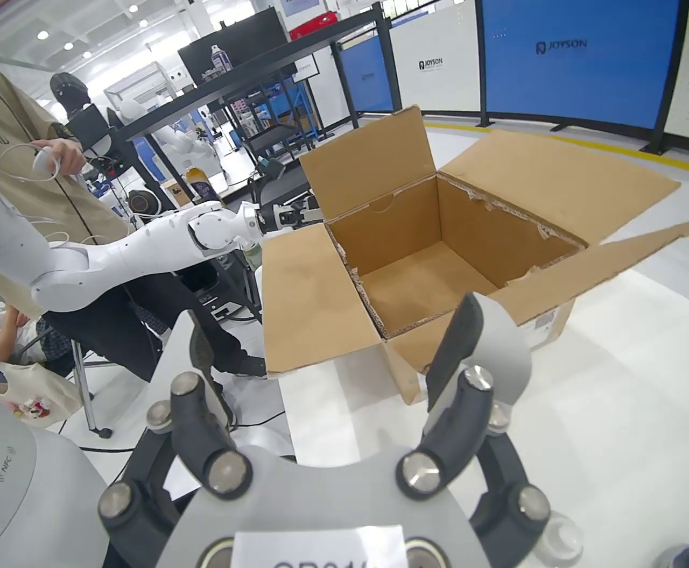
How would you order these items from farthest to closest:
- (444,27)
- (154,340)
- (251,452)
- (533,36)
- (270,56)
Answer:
1. (444,27)
2. (533,36)
3. (154,340)
4. (270,56)
5. (251,452)

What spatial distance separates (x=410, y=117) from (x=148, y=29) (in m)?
5.80

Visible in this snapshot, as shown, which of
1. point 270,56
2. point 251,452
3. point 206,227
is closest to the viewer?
point 251,452

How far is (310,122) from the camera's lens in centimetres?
380.6

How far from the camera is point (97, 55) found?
3594mm

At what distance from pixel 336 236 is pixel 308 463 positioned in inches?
14.80

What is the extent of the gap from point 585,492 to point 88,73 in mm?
6467

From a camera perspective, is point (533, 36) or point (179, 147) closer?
point (179, 147)

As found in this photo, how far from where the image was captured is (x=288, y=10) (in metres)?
2.88

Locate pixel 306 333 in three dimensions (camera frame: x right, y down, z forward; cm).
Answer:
(-3.7, 5.6, 28.0)

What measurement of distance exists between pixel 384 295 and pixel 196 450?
47.2 cm

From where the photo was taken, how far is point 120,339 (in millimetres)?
718

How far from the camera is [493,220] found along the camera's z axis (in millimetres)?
379

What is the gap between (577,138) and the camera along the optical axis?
1848mm

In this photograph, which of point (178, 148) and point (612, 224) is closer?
point (612, 224)

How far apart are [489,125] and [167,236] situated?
10.187 ft

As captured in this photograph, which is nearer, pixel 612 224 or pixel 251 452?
pixel 251 452

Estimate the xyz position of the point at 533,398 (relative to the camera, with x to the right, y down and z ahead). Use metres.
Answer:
(0.242, 0.146, 0.317)

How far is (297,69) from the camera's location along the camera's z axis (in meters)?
3.35

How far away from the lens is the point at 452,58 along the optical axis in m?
2.46

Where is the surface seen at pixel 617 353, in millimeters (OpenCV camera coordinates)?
(357, 91, 312)

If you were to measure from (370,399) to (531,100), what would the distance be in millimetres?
2904

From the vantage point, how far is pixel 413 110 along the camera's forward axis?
1.477ft
